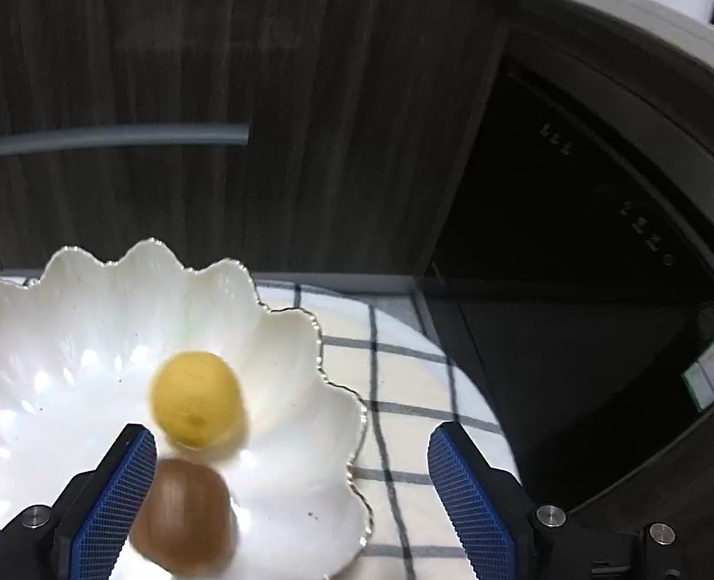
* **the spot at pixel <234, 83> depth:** 63 centimeters
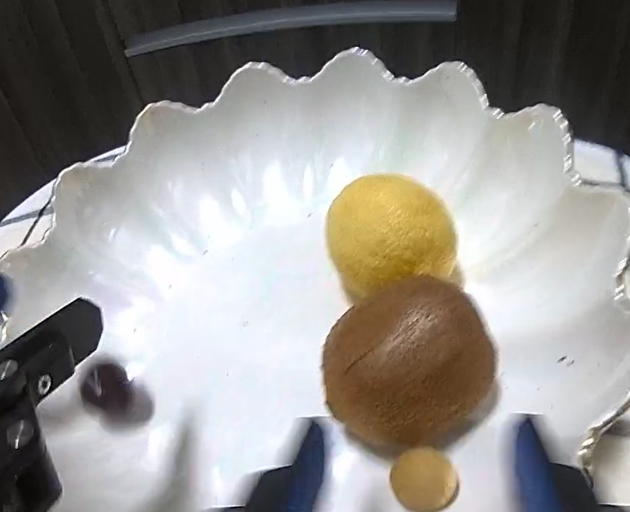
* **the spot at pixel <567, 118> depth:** 73 centimeters
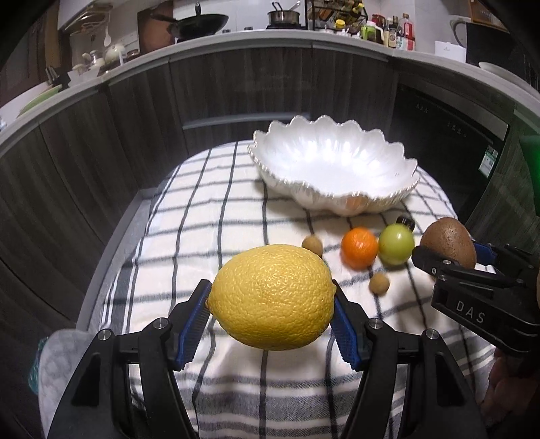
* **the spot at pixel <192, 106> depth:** 76 centimeters
